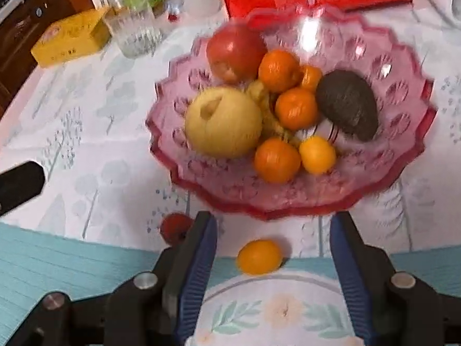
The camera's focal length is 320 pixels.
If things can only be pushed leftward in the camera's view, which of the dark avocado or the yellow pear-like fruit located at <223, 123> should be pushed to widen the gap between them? the yellow pear-like fruit
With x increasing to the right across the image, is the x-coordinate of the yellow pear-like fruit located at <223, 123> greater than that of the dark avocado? no
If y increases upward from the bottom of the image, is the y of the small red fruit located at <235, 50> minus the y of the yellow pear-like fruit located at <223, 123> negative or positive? positive
